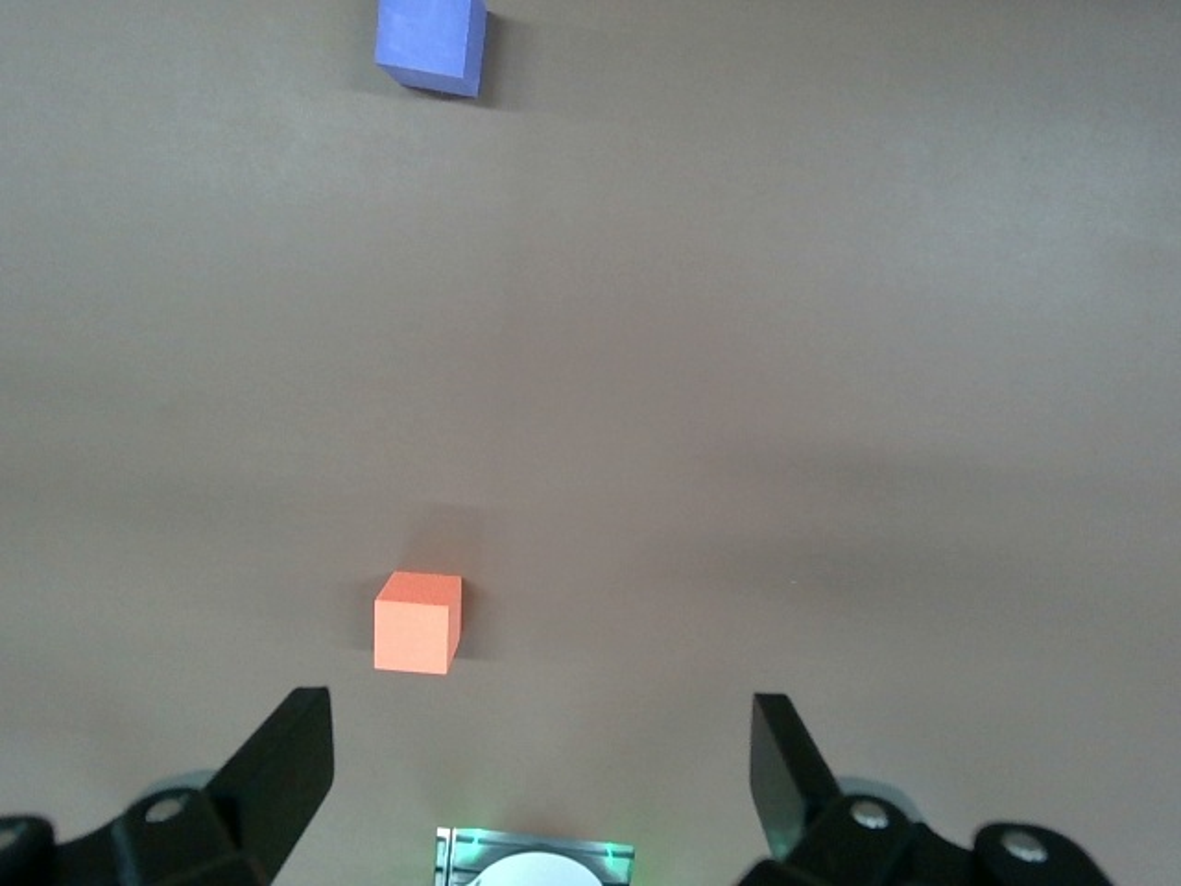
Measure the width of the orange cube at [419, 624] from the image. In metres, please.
0.075 metres.
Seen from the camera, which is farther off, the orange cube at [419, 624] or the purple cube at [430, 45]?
The orange cube.
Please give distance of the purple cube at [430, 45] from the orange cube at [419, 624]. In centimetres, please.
42.4 centimetres.
